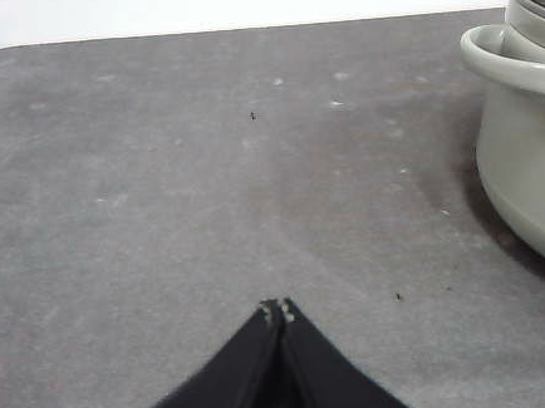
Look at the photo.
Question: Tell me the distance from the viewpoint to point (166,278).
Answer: 13.2 inches

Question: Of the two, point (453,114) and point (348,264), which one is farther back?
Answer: Point (453,114)

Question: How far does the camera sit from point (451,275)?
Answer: 12.7 inches

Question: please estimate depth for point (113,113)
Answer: 21.5 inches

